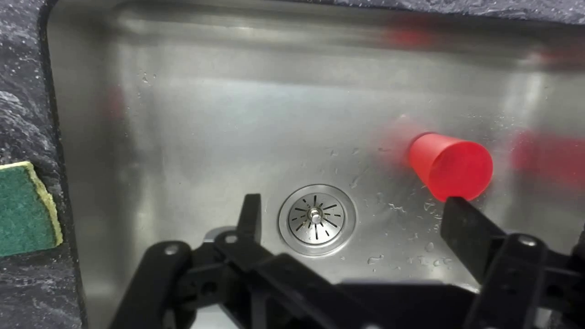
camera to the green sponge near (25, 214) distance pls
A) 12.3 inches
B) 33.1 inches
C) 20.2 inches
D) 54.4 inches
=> A
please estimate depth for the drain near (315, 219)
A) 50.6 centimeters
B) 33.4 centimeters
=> A
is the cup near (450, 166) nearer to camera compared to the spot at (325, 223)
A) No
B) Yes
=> B
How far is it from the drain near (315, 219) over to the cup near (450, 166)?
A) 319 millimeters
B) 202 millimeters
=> B
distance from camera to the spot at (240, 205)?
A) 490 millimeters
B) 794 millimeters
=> A
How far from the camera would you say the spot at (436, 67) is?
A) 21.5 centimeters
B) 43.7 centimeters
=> B
